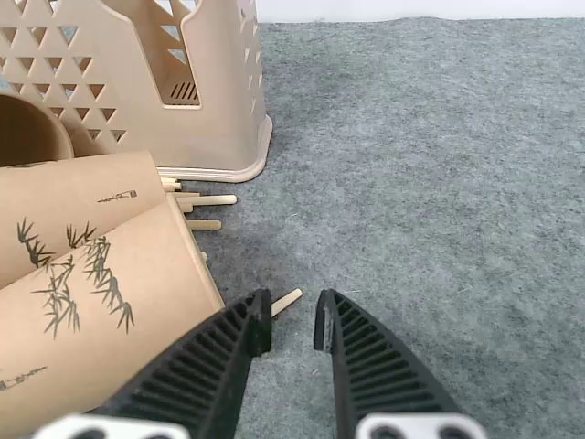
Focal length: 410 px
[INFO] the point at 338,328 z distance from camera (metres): 0.106
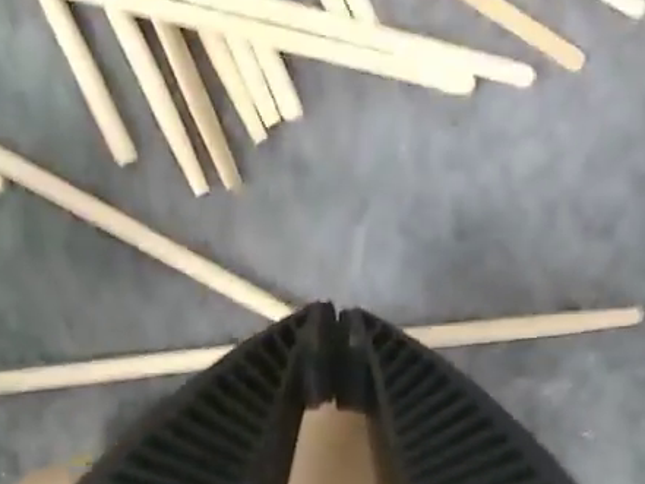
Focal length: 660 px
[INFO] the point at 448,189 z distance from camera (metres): 0.175
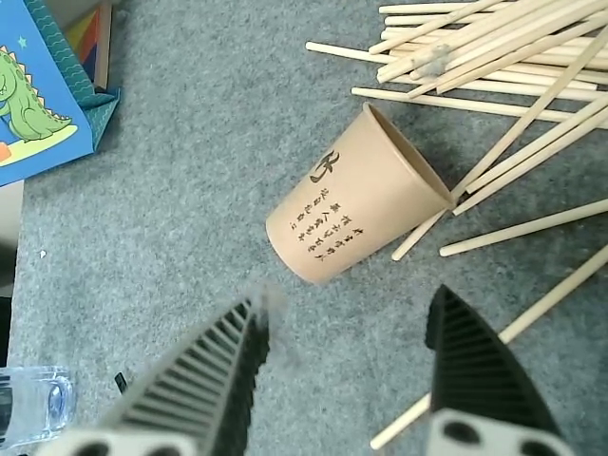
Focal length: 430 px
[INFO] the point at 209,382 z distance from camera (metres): 0.091
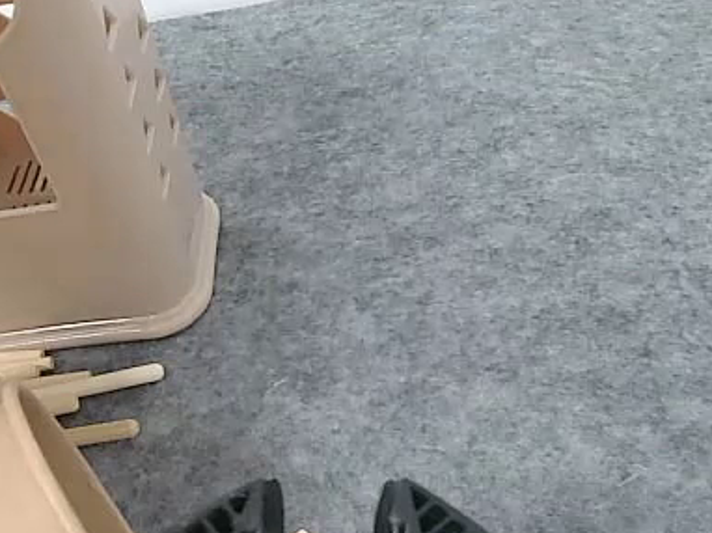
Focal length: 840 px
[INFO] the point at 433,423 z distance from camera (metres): 0.237
